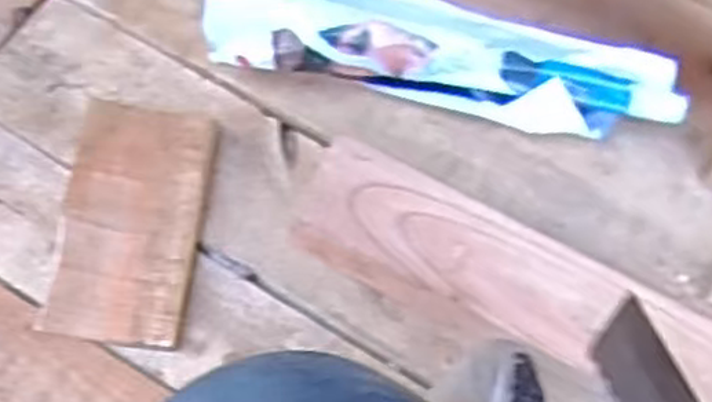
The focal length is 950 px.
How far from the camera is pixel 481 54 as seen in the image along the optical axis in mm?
531

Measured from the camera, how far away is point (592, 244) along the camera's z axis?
54.7 centimetres

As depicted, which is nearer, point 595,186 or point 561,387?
point 561,387

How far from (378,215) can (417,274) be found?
39 millimetres

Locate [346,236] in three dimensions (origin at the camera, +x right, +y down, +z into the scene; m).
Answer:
(-0.005, 0.018, 0.500)

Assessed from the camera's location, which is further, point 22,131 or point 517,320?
point 22,131

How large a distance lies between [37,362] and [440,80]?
0.266m

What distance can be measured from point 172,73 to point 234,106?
4.5cm

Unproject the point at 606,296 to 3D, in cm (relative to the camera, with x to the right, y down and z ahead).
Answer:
(12.9, 5.0, 50.3)

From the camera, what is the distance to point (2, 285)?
50.7 cm

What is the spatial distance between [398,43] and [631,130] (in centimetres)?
15.6

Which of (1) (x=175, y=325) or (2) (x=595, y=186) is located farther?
(2) (x=595, y=186)

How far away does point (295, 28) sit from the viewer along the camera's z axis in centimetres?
52.1

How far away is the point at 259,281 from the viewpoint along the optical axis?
0.520 meters

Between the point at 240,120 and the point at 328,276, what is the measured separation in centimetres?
10.9

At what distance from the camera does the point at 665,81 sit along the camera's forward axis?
0.556 m

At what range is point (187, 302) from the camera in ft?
1.664

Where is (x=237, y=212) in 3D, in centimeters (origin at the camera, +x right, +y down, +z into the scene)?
(-6.7, 0.7, 53.3)

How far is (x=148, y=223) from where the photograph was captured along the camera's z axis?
1.698 feet

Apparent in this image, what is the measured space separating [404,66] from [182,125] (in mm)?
130

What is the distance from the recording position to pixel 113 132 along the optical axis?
0.536m
